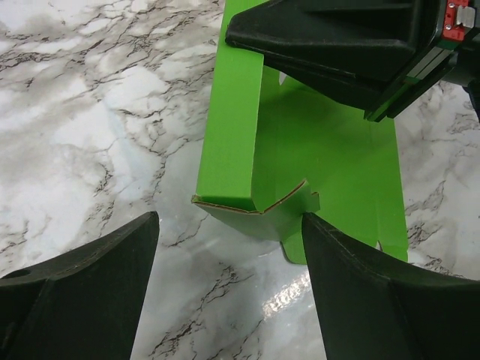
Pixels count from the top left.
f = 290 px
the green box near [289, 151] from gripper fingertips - 9.2cm
